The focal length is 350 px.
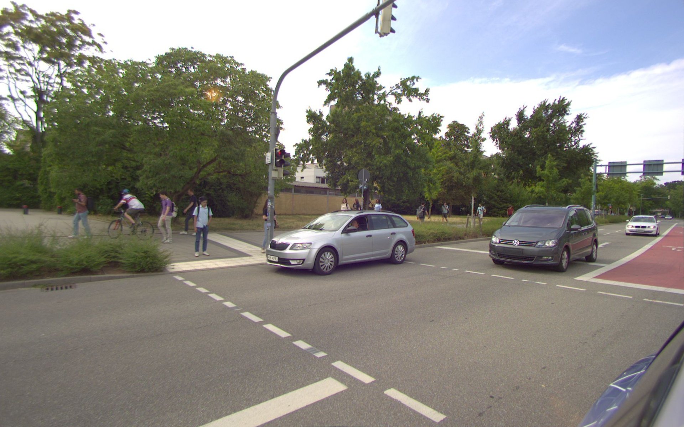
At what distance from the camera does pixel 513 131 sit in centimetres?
5786

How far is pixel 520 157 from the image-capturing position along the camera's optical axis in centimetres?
5565

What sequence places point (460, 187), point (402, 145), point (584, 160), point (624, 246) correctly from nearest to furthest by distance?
point (624, 246) → point (402, 145) → point (460, 187) → point (584, 160)

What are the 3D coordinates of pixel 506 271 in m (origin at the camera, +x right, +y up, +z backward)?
(4.13, -1.45, -8.65)

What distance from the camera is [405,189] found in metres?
24.3

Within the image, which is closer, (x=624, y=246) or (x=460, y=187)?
(x=624, y=246)

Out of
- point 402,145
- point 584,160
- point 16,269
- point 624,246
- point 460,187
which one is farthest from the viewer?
point 584,160

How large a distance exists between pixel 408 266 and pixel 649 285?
495cm

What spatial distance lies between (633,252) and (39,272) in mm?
17729

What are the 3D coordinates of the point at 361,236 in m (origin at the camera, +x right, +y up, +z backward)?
(0.60, -0.66, -8.87)

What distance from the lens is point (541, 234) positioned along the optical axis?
29.4 ft

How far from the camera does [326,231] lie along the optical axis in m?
8.36

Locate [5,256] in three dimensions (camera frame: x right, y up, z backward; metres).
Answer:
(-6.23, -0.85, -6.63)

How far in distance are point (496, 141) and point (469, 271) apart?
57.4 m

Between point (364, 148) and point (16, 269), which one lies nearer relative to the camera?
point (16, 269)

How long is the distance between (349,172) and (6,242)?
802 inches

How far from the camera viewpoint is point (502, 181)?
166ft

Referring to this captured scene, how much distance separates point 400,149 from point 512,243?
14.6 meters

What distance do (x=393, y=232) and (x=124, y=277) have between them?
6.47 m

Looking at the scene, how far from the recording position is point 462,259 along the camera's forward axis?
1056 cm

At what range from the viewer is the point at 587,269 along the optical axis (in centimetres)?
903

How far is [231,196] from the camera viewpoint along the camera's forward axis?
23862mm

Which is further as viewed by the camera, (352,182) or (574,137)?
(574,137)
